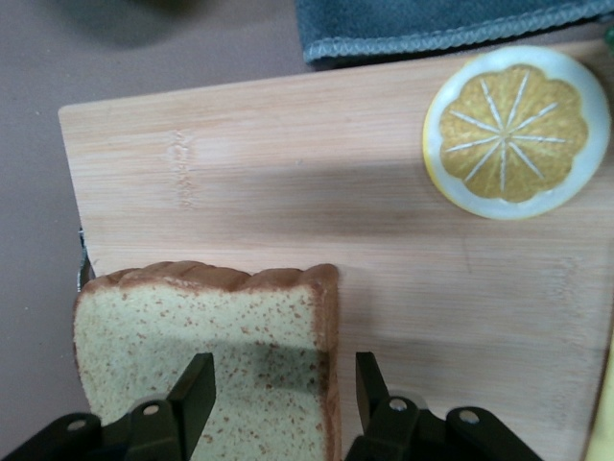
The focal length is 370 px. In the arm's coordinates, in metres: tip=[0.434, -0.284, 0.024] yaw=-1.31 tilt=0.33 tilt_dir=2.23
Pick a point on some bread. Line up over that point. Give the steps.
Bread: pixel (267, 324)
Where the gripper would land: (284, 367)
Offset right in the picture ≈ -0.007 m
Offset up in the picture ≈ 0.021 m
Picture right, in the arm's axes = (cos(yaw), sin(yaw)) = (cos(-1.31), sin(-1.31)) = (0.258, -0.966)
Picture up, in the arm's axes = (-sin(yaw), cos(yaw)) = (0.966, 0.258)
Move = offset right × picture right + offset up × picture up = -0.007 × (0.258, -0.966) + 0.021 × (0.966, 0.258) = (0.018, 0.012) m
Goal = tip + move = (0.434, -0.284) + (0.018, 0.012) = (0.452, -0.272) m
Distance to move = √(0.018² + 0.012²) = 0.022 m
Already lined up (within 0.02 m)? 0.022 ≥ 0.02, so no
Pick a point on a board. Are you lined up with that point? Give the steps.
Board: pixel (291, 172)
Where the gripper would land: (284, 367)
Offset right in the picture ≈ 0.000 m
Offset up in the picture ≈ 0.084 m
Picture right, in the arm's axes = (cos(yaw), sin(yaw)) = (cos(-1.31), sin(-1.31)) = (0.258, -0.966)
Picture up, in the arm's axes = (-sin(yaw), cos(yaw)) = (0.966, 0.258)
Move = offset right × picture right + offset up × picture up = 0.000 × (0.258, -0.966) + 0.084 × (0.966, 0.258) = (0.081, 0.022) m
Goal = tip + move = (0.434, -0.284) + (0.081, 0.022) = (0.515, -0.262) m
Distance to move = √(0.081² + 0.022²) = 0.084 m
Lined up (within 0.02 m)? 0.084 ≥ 0.02, so no
